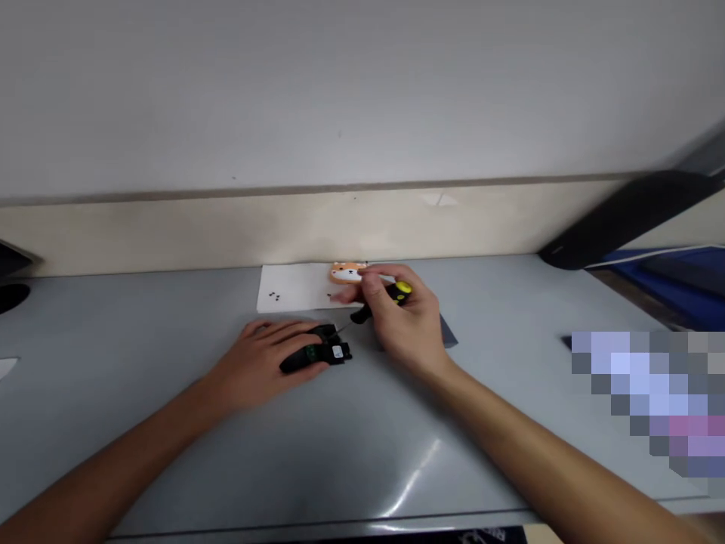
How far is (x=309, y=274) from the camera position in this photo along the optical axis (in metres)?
0.40

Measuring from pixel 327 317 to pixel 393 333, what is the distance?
0.15 m

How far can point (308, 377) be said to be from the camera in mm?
269

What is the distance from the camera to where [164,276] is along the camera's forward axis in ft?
1.13

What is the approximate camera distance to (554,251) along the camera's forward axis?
505 millimetres

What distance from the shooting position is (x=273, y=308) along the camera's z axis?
34.5cm

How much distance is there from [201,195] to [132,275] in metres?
0.25

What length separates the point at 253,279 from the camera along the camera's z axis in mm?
382

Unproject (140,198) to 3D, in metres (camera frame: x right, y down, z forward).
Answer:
(-0.293, -0.130, 0.252)

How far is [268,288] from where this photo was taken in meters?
0.37

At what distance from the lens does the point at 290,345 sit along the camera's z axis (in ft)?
0.86

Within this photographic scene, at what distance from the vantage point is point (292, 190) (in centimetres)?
29.1

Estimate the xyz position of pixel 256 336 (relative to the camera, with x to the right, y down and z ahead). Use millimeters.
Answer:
(-131, 105, 272)

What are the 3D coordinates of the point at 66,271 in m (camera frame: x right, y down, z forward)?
(-0.510, -0.001, 0.303)
